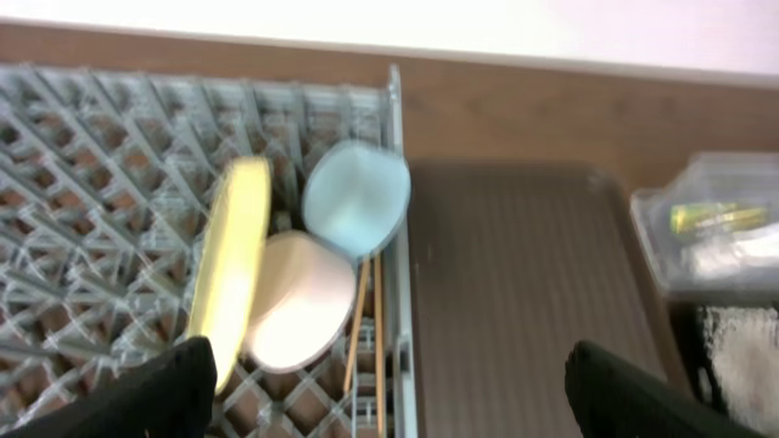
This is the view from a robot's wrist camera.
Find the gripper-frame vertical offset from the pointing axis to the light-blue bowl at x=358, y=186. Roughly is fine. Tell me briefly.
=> Move the gripper 5 cm down.
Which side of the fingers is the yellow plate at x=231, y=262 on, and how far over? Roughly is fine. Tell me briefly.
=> I'd say 10 cm left.
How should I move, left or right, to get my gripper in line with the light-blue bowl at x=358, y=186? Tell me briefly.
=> From what I can see, left.
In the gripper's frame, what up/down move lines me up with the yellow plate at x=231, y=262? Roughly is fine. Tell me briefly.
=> Shift 5 cm down.
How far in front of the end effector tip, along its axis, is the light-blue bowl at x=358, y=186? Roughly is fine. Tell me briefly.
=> 25 cm in the pointing direction.
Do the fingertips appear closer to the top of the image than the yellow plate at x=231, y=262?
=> No.
